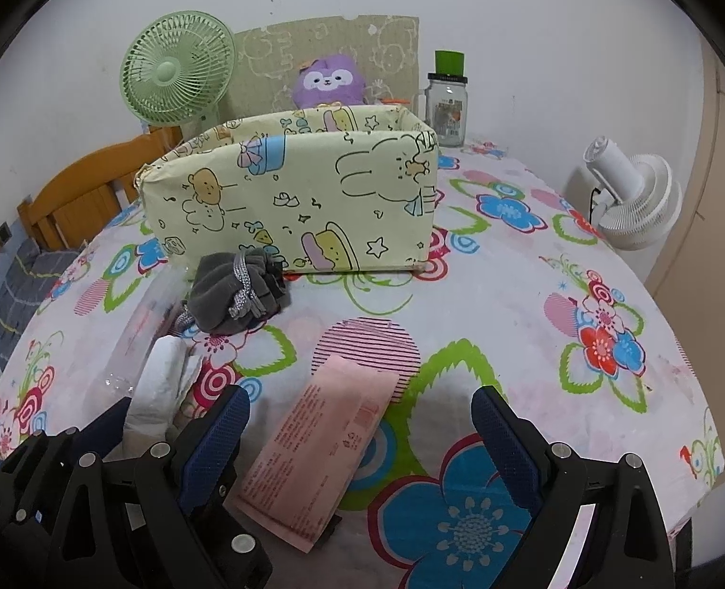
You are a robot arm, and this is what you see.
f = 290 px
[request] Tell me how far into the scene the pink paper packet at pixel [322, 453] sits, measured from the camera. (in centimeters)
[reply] ~10.7 centimeters
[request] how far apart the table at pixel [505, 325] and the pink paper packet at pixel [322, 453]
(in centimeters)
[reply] ~12.9 centimeters
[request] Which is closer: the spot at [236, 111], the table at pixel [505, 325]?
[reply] the table at pixel [505, 325]
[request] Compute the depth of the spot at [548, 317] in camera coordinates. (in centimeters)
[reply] ~16.7 centimeters
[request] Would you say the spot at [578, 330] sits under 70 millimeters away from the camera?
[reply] no
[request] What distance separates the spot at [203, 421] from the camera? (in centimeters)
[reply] ~8.1 centimeters
